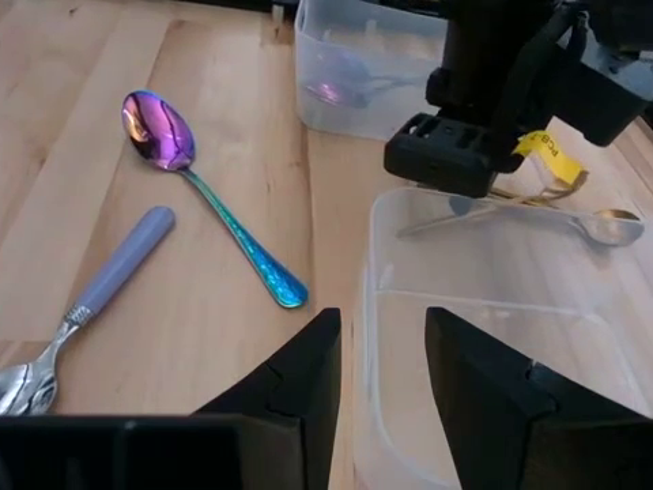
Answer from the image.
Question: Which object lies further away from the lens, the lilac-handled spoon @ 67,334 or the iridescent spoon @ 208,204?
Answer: iridescent spoon

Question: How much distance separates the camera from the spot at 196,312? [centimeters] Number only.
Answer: 25.3

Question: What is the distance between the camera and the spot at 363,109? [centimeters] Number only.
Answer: 36.9

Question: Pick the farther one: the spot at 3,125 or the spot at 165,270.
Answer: spot at 3,125

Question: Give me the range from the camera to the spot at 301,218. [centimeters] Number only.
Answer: 31.1

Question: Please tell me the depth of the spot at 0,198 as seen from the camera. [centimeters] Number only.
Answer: 28.6

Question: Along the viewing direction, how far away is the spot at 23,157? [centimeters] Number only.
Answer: 31.1

